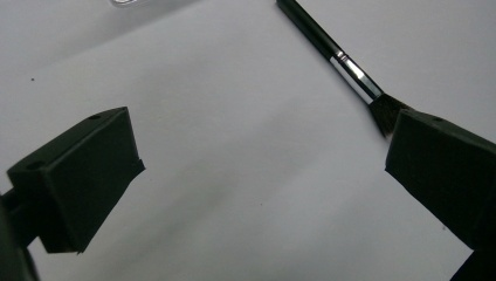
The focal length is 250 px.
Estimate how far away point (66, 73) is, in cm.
16.7
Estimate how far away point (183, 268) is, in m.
0.134
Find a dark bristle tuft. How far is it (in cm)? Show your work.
Location: (385, 108)
Edge pixels: (377, 124), (395, 100)
Size in the image = sqrt((395 - 377)**2 + (124 - 100)**2) = 30 px
Real size ~ 2.3 cm
Depth = focal length * real size / size in the image = 250 * 2.3 / 30 = 19.2 cm
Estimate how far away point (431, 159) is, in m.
0.073
